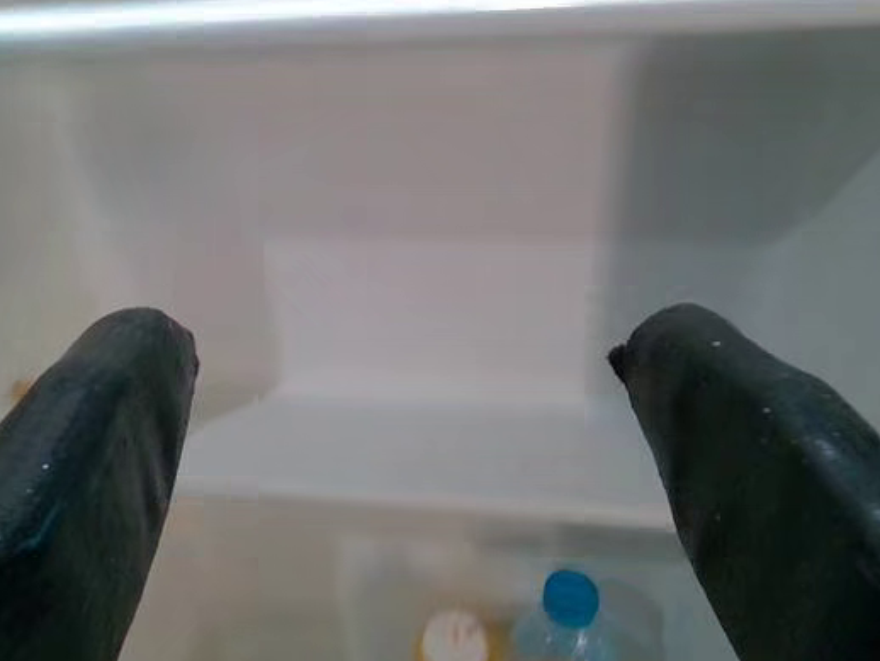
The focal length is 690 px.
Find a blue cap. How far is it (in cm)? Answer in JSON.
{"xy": [568, 600], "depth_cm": 35.3}
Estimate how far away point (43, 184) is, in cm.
28.0
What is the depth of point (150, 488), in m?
0.081
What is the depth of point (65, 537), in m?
0.061
